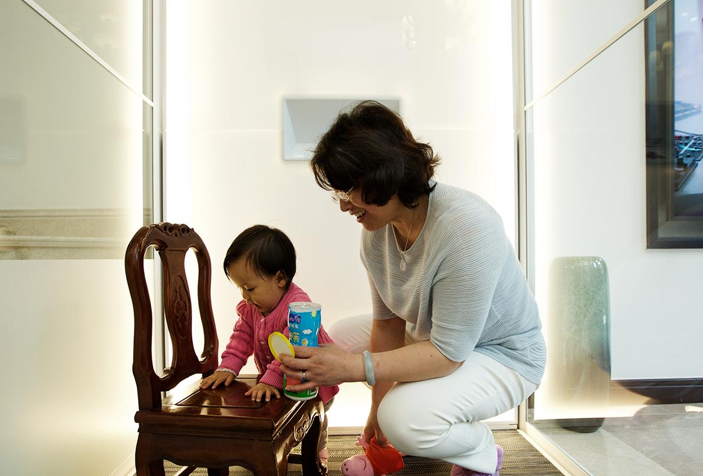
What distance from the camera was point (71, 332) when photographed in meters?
1.43

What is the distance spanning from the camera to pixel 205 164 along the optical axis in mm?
2172

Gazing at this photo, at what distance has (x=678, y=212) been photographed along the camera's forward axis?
51.4 inches

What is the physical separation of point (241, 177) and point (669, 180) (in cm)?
150

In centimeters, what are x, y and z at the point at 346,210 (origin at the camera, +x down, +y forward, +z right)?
(-7, 132, -1)

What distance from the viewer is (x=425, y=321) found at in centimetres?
149

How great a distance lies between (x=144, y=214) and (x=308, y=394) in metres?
1.06

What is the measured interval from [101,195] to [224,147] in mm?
614

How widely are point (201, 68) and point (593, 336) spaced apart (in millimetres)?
1788

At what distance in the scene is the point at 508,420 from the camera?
220 cm

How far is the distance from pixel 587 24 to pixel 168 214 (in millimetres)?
1671

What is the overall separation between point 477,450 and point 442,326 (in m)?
0.43

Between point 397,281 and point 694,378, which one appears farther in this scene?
point 397,281

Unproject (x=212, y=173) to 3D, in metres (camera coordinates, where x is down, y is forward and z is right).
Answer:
(-0.26, 2.17, -0.57)

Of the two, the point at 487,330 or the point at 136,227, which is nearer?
the point at 487,330

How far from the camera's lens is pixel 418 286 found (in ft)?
4.58

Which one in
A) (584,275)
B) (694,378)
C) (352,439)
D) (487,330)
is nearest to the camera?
(694,378)

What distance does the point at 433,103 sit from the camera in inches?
87.3

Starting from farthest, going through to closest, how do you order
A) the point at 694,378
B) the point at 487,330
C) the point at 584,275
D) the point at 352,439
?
the point at 352,439 → the point at 584,275 → the point at 487,330 → the point at 694,378

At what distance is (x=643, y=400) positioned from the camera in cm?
142

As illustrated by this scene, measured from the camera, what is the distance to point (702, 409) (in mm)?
1212

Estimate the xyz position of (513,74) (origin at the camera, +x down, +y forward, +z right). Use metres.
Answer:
(-0.68, 2.27, 0.68)

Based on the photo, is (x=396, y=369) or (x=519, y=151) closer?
(x=396, y=369)
